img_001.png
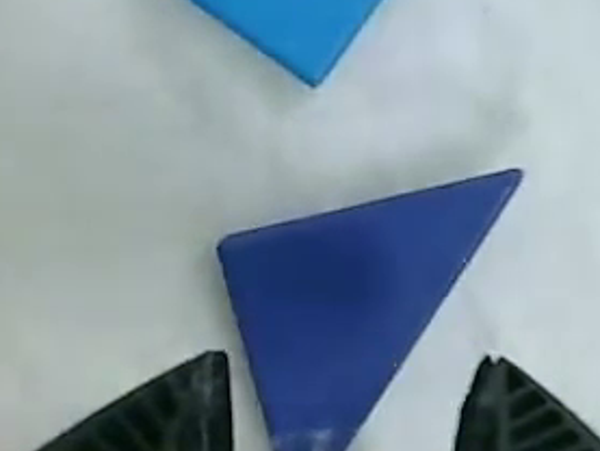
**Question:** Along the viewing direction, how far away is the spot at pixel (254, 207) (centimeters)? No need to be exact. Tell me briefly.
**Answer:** The depth of the spot at pixel (254, 207) is 18 centimetres.

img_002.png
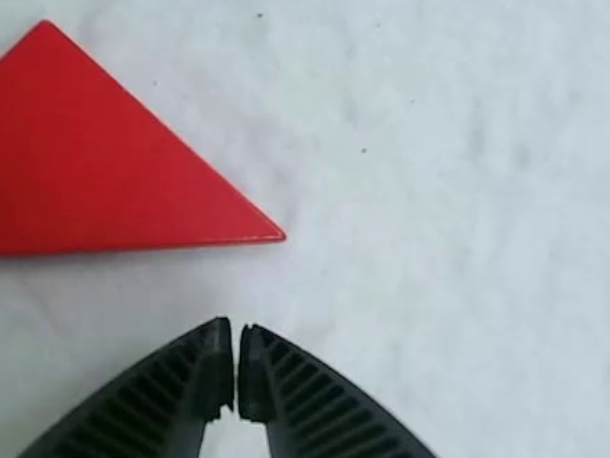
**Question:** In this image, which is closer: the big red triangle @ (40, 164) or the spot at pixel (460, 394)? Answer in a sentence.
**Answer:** Looking at the big red triangle @ (40, 164) and the spot at pixel (460, 394), the camera sits closer to the big red triangle @ (40, 164).

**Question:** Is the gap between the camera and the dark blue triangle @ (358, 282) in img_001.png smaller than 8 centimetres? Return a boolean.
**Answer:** False

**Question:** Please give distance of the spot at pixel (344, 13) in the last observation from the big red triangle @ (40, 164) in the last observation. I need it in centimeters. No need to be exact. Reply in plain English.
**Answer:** Straight-line distance, the spot at pixel (344, 13) in the last observation to the big red triangle @ (40, 164) in the last observation: 8 centimetres.

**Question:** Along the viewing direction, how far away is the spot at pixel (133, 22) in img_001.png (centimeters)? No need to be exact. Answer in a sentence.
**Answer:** The spot at pixel (133, 22) in img_001.png is at a depth of 17 centimetres.

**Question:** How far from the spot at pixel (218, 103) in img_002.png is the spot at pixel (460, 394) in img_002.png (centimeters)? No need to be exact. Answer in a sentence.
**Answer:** In the real scene, the spot at pixel (460, 394) in img_002.png and the spot at pixel (218, 103) in img_002.png are separated by 9 centimetres, point to point.

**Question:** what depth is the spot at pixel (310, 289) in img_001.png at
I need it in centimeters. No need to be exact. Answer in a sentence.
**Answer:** Seen from the camera, the spot at pixel (310, 289) in img_001.png lies at a depth of 17 centimetres.

